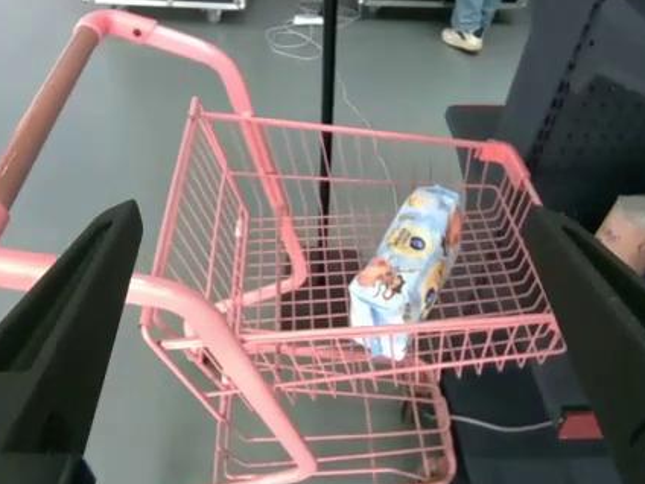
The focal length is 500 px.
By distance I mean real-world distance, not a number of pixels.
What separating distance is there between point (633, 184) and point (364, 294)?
1.616 ft

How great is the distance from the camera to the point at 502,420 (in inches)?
42.40

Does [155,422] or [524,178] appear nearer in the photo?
[524,178]

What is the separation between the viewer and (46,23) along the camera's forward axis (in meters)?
2.42

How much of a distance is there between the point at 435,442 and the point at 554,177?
0.63 m

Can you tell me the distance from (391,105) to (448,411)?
56.35 inches

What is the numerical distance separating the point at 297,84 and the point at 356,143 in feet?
1.72

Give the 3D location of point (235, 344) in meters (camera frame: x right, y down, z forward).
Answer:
(-0.084, 0.096, 0.468)

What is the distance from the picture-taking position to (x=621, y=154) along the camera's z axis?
752 mm

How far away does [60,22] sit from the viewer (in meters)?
2.44

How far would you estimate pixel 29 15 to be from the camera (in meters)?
2.46

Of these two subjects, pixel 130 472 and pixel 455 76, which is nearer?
pixel 130 472

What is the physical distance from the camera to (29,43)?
229.6 centimetres

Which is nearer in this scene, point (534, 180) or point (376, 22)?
point (534, 180)

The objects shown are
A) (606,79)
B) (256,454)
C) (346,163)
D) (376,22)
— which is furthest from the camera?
(376,22)

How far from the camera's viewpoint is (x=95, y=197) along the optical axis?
1.70 m

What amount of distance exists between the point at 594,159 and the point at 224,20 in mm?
2248

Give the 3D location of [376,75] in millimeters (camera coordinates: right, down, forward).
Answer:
(235, -758, 2298)

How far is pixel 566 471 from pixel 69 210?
1592 millimetres

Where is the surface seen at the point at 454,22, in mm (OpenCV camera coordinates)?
(616, -1047, 2420)

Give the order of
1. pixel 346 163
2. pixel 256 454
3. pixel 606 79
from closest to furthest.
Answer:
1. pixel 606 79
2. pixel 256 454
3. pixel 346 163

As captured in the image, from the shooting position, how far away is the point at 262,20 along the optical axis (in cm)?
258.2

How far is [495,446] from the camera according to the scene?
104.0 centimetres
